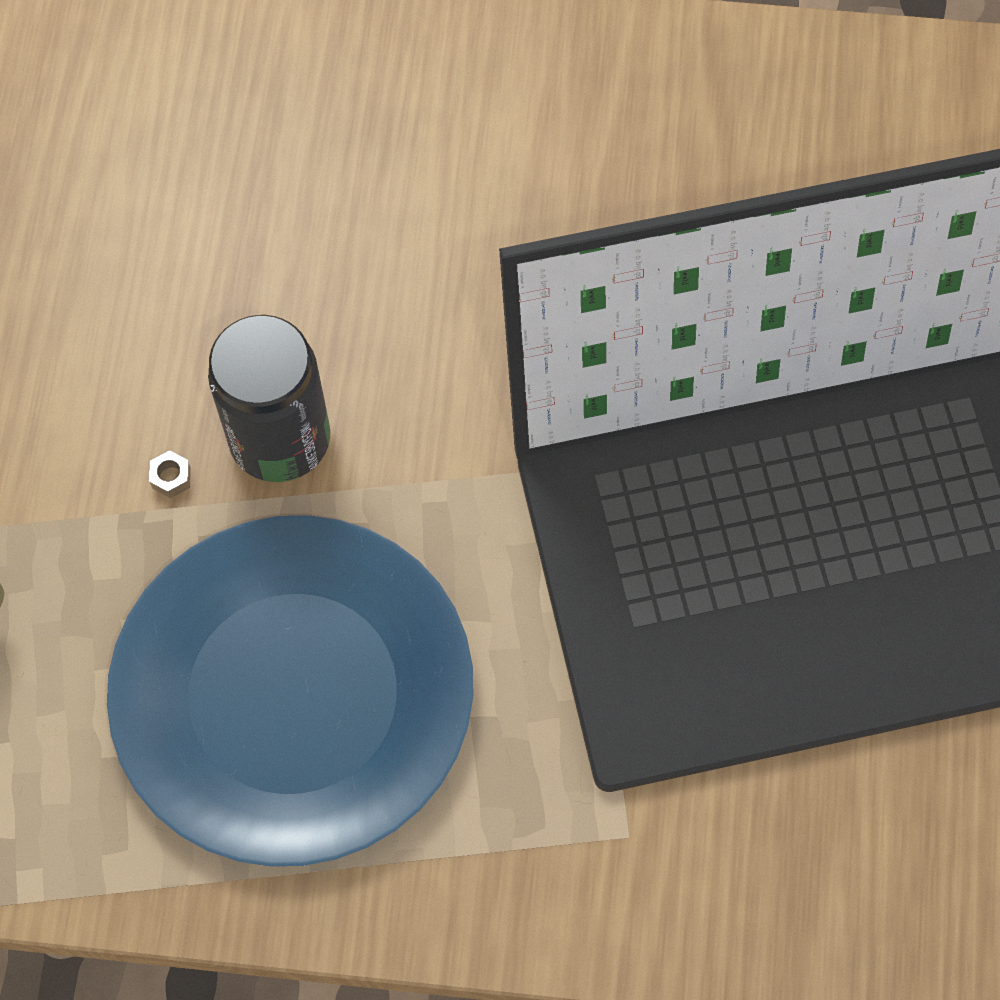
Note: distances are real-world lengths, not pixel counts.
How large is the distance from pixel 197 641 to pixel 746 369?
1.330 feet

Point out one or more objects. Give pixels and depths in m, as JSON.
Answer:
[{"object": "plate", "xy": [290, 690], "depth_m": 1.445}, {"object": "nut", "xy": [164, 464], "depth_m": 1.504}]

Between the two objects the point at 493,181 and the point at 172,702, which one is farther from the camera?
the point at 493,181

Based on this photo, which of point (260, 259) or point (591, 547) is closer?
point (591, 547)

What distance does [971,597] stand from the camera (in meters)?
1.455

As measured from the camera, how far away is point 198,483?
59.34 inches

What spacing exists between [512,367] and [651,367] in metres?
0.096

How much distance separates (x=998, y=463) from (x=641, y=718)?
30.3cm

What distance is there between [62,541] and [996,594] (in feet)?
2.049

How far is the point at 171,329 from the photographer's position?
1552 millimetres

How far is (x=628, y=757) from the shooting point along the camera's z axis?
1417 millimetres

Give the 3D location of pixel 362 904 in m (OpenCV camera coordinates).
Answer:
(-0.087, 0.256, 1.396)

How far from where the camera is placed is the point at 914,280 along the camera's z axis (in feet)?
4.660

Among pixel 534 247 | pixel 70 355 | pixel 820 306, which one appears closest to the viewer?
pixel 534 247

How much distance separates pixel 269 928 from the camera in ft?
4.565

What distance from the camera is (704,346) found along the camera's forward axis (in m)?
1.433

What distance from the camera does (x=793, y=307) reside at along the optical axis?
1.417 m

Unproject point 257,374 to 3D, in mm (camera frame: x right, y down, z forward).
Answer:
(-154, -80, 1400)
